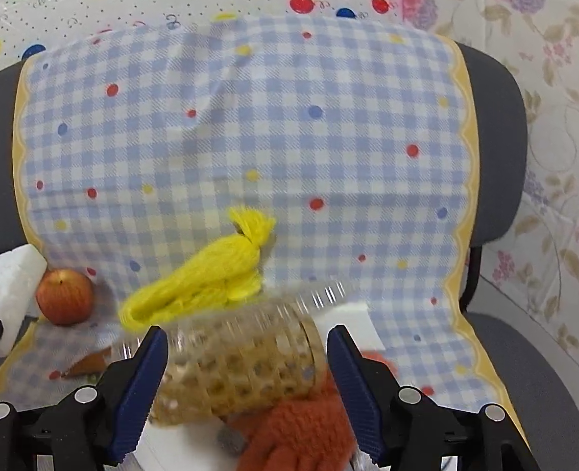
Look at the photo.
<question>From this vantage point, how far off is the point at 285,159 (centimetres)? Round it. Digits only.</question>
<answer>32</answer>
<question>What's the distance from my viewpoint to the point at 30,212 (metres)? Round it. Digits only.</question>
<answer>0.30</answer>
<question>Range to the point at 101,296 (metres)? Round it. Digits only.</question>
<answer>0.37</answer>
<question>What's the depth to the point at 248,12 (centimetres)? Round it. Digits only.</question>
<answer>44</answer>
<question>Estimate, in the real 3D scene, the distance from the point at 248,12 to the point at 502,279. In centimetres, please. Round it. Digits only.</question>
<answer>65</answer>
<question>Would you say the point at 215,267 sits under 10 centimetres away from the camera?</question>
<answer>no</answer>
